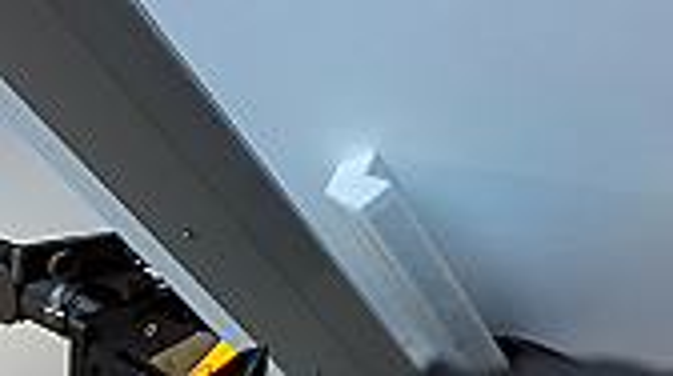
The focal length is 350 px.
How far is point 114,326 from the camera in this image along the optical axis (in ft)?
0.830

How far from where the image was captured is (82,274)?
272 mm

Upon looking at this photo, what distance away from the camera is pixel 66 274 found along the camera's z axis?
10.18 inches

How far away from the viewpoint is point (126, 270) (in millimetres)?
293

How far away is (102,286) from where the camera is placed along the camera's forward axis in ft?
0.895

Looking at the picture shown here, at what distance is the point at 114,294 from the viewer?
0.889 ft

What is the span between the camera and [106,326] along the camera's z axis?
25.0 cm

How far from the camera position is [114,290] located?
10.70 inches
